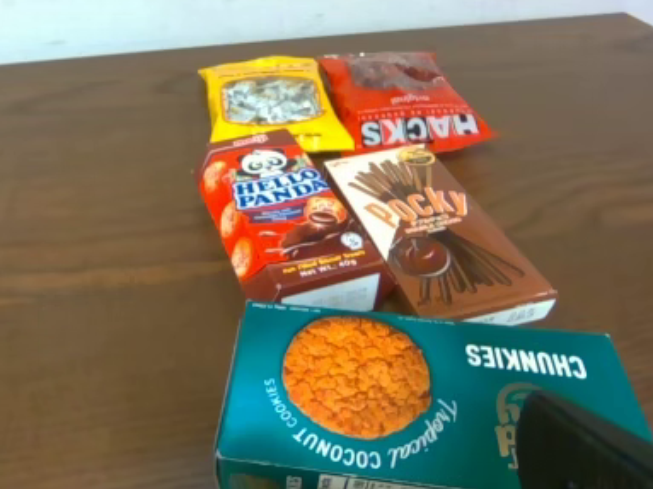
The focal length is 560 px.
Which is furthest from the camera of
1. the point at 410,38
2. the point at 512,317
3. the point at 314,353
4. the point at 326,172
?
the point at 410,38

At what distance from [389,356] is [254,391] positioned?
5.9 centimetres

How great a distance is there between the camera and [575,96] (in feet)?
1.742

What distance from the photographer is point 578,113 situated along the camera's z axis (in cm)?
50.6

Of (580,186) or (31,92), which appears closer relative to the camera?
(580,186)

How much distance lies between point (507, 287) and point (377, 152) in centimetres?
13.2

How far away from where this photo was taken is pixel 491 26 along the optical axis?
65.2 centimetres

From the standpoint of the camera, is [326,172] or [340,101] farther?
[340,101]

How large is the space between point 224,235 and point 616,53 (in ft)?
1.628

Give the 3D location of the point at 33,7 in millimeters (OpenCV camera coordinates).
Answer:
(-292, -238, 509)

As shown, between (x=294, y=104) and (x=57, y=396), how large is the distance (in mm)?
274

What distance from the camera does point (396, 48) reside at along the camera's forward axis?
59.5 cm

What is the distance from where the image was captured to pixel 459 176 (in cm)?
42.3

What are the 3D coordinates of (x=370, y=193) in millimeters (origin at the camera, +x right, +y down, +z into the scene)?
(26, -32, 355)

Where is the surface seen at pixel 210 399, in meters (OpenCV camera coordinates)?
(-0.056, 0.075, 0.264)

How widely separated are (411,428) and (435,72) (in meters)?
0.348

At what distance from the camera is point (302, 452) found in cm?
20.7

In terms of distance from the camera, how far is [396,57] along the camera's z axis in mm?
497

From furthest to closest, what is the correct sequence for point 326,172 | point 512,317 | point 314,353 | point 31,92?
point 31,92 → point 326,172 → point 512,317 → point 314,353

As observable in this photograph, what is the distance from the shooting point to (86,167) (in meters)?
0.398

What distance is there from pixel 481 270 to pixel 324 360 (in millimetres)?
119

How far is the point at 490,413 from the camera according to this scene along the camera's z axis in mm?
228

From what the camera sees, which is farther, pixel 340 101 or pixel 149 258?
pixel 340 101
